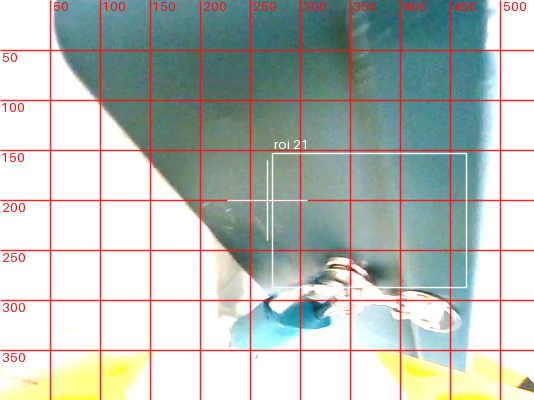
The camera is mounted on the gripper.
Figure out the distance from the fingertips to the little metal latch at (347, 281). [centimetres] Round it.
3
